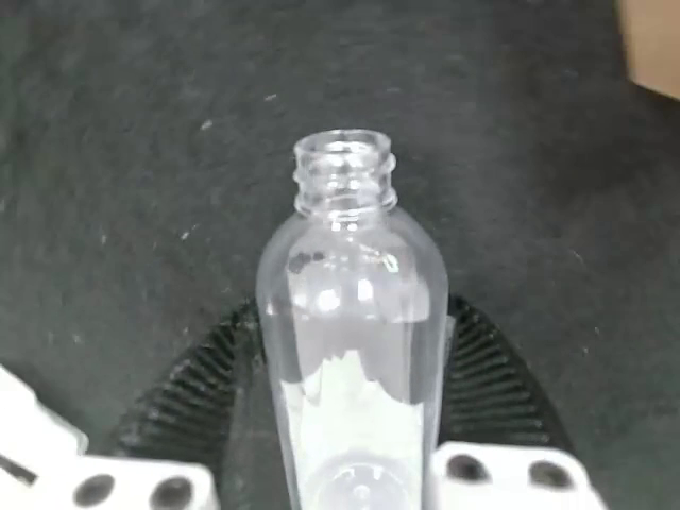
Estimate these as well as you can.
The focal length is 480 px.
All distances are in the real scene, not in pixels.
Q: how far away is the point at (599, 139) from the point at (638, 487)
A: It's about 14.3 centimeters.
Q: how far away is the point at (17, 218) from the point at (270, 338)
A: It's about 7.8 centimeters.
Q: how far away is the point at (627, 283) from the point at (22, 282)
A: It's about 17.8 centimeters.
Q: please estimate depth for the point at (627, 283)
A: It's roughly 14.5 centimeters from the lens.
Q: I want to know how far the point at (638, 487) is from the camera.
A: I'd say 18.5 centimeters.
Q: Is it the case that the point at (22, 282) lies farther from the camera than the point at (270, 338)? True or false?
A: True.
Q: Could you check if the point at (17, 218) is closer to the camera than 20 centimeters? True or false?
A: True.
